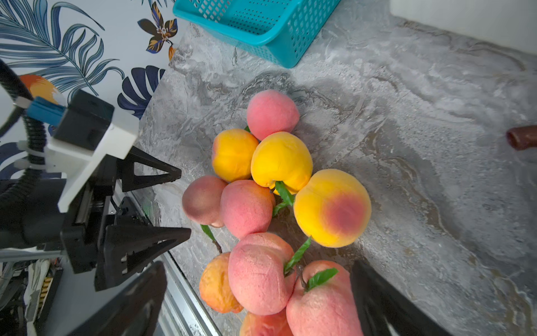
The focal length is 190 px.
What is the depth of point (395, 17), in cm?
26.8
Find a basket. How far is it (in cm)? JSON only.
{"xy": [263, 26], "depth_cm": 40.6}
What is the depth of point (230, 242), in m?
0.317
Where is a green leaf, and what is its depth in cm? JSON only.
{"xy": [301, 251], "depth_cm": 19.6}
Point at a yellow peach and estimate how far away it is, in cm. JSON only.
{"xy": [332, 202], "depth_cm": 18.2}
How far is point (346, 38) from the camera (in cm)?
30.0
